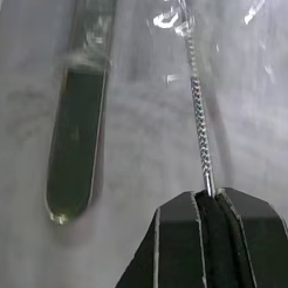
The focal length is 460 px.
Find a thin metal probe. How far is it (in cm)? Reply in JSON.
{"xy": [194, 84], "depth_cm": 11.7}
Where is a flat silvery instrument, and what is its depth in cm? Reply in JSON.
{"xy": [82, 121], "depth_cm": 11.3}
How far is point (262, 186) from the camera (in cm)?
11.4
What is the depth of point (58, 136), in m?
0.11
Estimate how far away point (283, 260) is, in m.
0.07
